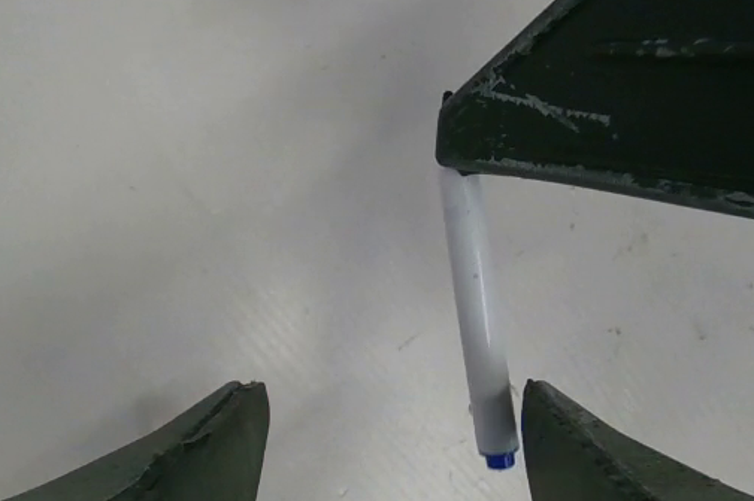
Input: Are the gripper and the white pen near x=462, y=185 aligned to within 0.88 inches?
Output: No
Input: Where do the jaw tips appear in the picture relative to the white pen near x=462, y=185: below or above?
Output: The jaw tips appear below the white pen near x=462, y=185 in the picture.
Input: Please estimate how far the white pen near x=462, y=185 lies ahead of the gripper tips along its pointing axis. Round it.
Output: 3 centimetres from the fingertips.
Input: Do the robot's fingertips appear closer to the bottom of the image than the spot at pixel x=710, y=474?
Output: No.
